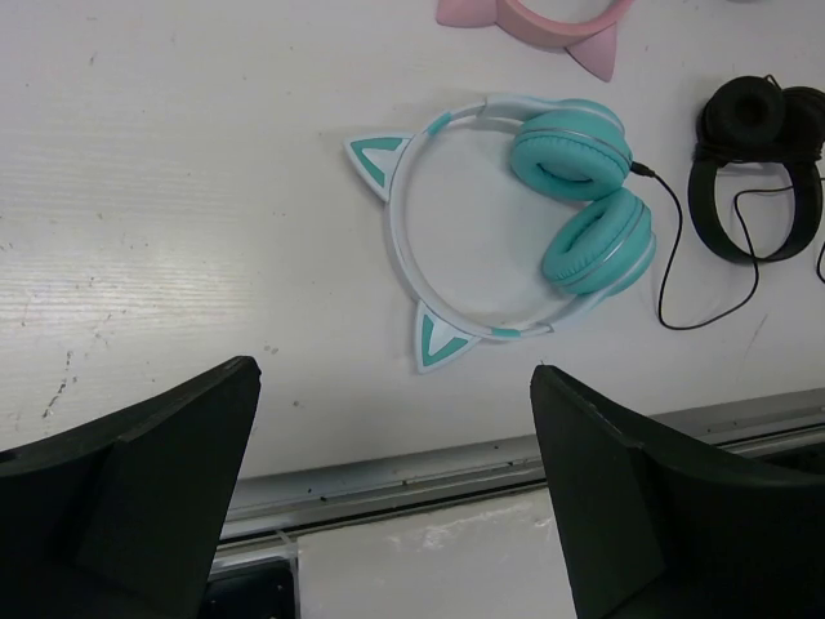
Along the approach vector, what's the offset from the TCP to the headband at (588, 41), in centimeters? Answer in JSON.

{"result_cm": 36.8}

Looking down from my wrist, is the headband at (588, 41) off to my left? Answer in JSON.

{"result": false}

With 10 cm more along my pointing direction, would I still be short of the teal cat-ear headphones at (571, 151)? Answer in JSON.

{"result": true}

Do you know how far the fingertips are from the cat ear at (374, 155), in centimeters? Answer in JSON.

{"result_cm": 23.7}

